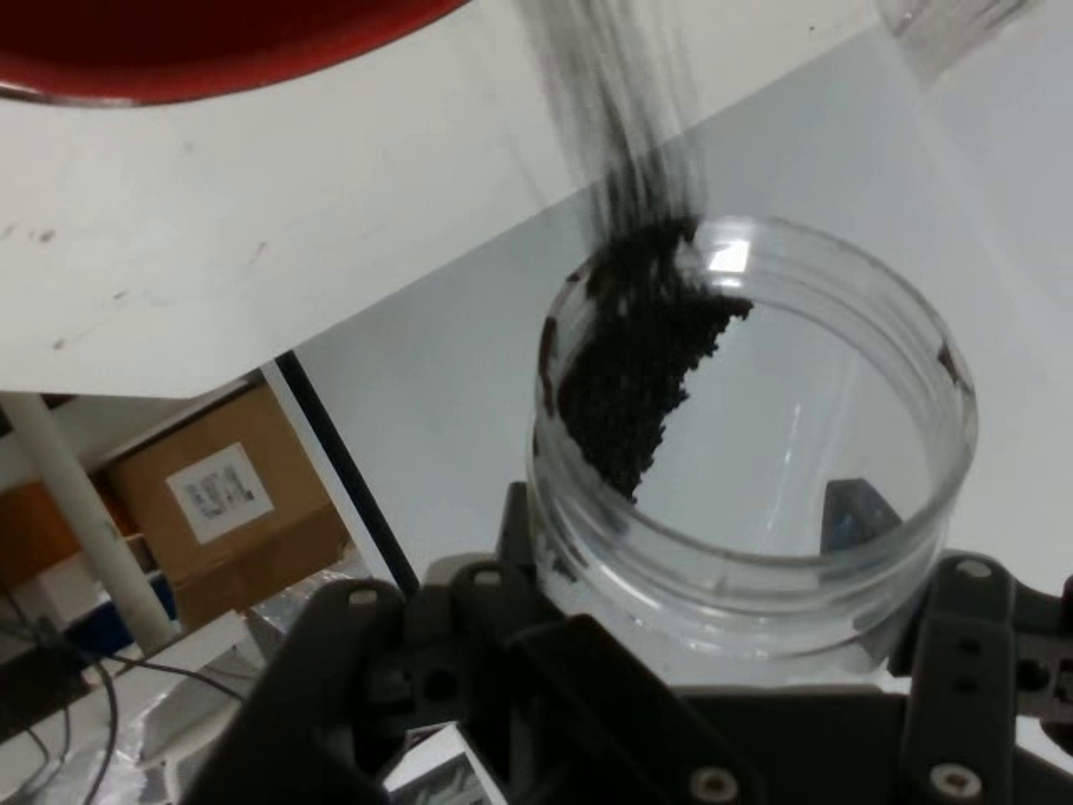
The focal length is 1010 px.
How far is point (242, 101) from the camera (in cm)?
33.5
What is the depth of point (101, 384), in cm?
56.5
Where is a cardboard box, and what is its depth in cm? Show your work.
Pixel: (220, 505)
Endpoints: (184, 425), (273, 592)
Size in pixels = sqrt((273 - 184)**2 + (592 - 425)**2) = 189 px
Real size ~ 22.6 cm
Distance = focal length * real size / size in pixels = 1010 * 22.6 / 189 = 120.8 cm
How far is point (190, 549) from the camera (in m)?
1.22
